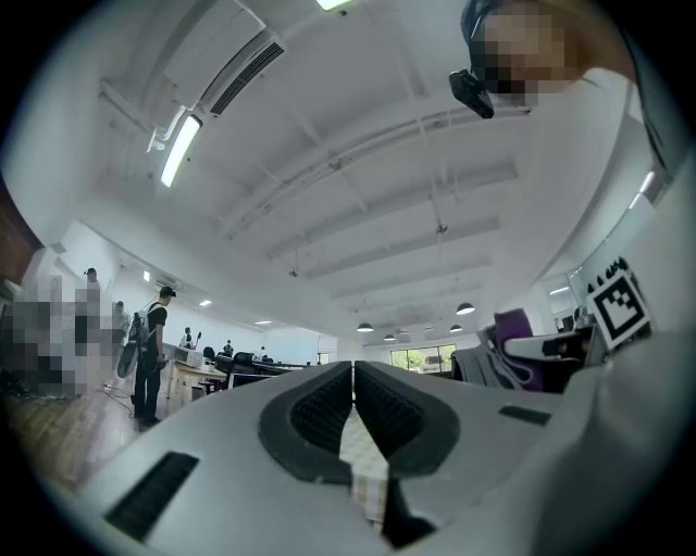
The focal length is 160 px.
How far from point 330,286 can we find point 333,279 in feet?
1.503

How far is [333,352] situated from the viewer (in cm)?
572.5

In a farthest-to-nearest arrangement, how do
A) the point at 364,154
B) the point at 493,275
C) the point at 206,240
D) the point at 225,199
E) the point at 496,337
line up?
the point at 493,275 > the point at 206,240 > the point at 225,199 > the point at 364,154 > the point at 496,337

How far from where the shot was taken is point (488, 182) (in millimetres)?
2015

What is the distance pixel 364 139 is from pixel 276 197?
4.969 feet

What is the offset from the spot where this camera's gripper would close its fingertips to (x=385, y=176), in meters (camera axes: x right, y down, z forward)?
(0.551, -1.628, 2.146)

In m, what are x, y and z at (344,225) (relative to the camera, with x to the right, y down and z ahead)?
(-0.099, -1.027, 3.082)

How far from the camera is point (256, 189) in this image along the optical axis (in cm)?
227.2

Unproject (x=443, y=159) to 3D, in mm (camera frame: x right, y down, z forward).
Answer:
(1375, -1750, 1886)

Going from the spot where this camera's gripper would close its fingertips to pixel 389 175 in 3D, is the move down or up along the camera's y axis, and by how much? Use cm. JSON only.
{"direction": "up", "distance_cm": 163.7}

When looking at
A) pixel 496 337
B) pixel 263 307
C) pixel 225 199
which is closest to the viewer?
pixel 496 337

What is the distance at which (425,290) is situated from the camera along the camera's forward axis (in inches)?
216.00

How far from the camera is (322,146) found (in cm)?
172.8

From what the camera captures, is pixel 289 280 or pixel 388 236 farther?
pixel 289 280

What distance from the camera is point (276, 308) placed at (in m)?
4.131

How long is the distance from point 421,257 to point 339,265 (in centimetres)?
222.4

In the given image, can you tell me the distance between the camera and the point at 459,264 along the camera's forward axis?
13.990ft

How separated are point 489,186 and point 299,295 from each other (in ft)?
17.396

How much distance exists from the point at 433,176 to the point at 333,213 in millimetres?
1819

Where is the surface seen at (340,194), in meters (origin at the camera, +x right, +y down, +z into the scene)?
(-0.140, -1.400, 2.566)

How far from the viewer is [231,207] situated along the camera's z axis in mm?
2517

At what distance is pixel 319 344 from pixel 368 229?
15.276ft

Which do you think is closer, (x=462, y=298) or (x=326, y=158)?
(x=326, y=158)

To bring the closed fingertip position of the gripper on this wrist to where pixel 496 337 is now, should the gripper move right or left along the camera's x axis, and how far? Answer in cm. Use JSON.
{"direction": "right", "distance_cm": 22.7}

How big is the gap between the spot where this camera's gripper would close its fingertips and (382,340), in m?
7.250

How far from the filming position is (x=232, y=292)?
3143mm
